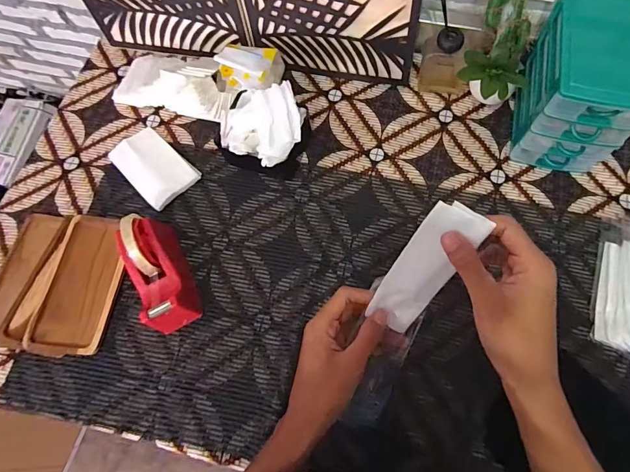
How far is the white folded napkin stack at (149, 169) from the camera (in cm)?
71.0
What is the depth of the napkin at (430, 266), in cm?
34.1
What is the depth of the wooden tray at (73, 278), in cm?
61.9
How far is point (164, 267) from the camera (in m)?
0.556
